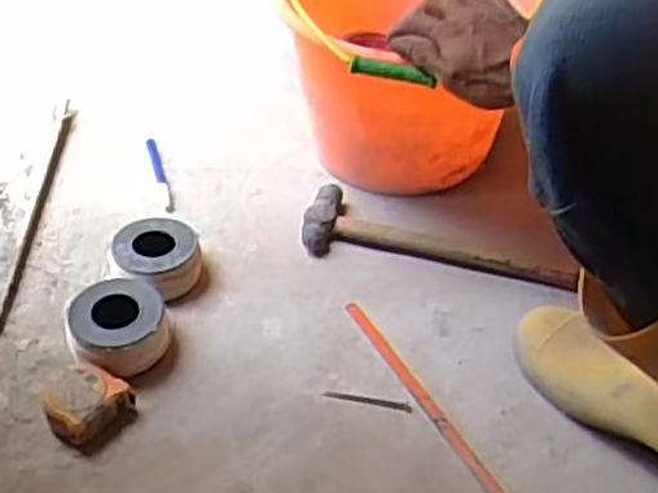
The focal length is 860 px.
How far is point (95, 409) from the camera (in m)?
0.725
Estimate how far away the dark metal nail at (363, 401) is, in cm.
76.6
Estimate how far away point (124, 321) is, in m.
0.768
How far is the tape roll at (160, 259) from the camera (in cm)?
85.7
